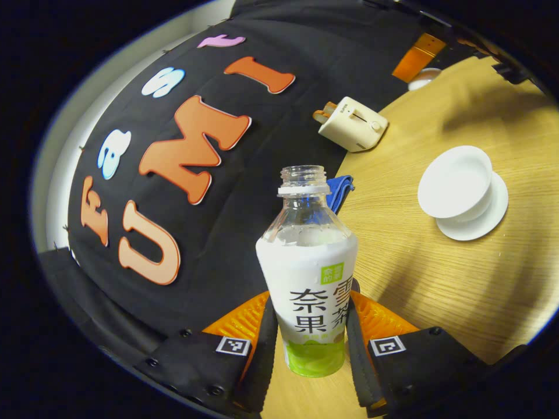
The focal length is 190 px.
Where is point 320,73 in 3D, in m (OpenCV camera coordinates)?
(0.119, -0.557, 0.487)

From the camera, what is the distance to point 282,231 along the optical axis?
9.4cm

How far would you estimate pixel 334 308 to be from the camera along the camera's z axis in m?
0.087

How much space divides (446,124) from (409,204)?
7.82 inches

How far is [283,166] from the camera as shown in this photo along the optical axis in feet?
2.004

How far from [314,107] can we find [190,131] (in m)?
0.443

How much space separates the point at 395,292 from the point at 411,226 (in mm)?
102

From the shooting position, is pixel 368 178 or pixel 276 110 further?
pixel 276 110

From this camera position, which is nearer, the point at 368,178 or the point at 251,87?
the point at 368,178

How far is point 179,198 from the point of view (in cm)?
56.8

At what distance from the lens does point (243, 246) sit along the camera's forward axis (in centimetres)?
60.2

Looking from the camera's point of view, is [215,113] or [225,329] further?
[215,113]

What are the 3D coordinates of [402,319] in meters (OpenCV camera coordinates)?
(0.068, 0.073, 0.072)

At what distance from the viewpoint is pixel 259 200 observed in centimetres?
60.3

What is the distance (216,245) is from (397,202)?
1.788ft

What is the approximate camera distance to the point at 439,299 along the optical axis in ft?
0.326

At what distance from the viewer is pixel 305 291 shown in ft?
0.271
